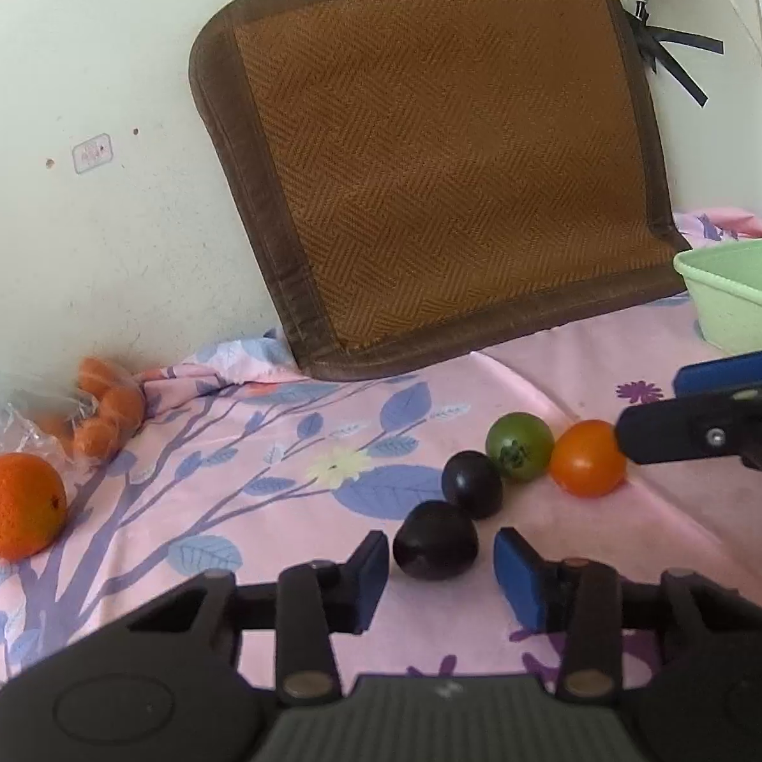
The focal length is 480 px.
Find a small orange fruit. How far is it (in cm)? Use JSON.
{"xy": [97, 376], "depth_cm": 28.8}
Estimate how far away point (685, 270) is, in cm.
25.1
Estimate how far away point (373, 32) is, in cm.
25.4
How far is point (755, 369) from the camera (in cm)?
13.9
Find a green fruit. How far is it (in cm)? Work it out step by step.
Pixel: (519, 440)
Opposite edges: (510, 478), (527, 413)
Apparent size = sqrt((527 - 510)^2 + (478 - 413)^2) = 67 px
Actual size: about 2.7 cm
Depth = focal length * actual size / apparent size = 480 * 2.7 / 67 = 19.3 cm
